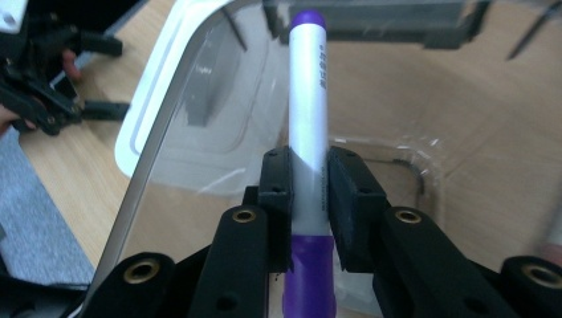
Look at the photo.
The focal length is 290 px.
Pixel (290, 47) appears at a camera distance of 0.124 metres.
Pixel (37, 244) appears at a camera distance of 1.113 metres.
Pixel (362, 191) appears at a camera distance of 0.075 metres.
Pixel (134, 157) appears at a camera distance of 0.281 metres.
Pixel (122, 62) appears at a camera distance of 0.348 metres.
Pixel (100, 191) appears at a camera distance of 0.288 metres.
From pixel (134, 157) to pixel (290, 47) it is 0.221 metres.
